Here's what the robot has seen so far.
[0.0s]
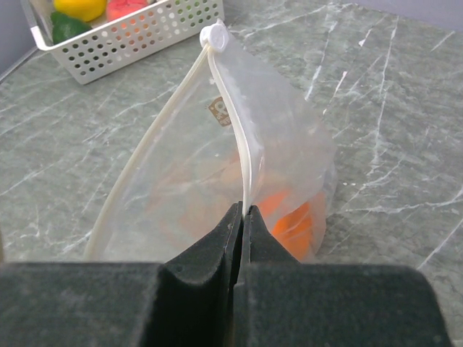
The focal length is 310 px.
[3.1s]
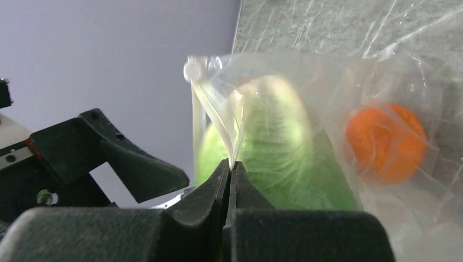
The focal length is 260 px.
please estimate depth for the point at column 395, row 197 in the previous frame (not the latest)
0.371 m
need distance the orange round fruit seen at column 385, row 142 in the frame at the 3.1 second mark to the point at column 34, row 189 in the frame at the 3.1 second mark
0.311 m
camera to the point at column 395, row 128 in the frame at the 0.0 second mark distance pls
0.414 m
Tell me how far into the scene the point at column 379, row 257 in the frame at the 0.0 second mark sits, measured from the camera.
0.342 m
